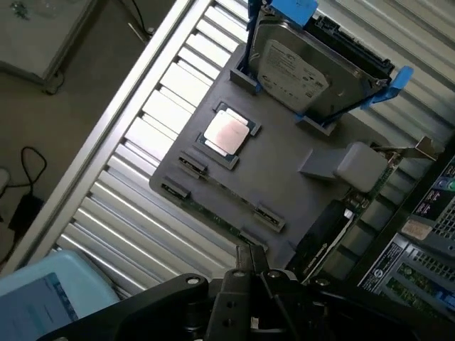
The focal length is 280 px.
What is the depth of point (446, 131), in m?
0.337
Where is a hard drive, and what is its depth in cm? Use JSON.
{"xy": [313, 67], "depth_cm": 21.0}
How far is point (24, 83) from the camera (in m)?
1.203
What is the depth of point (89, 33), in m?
1.187
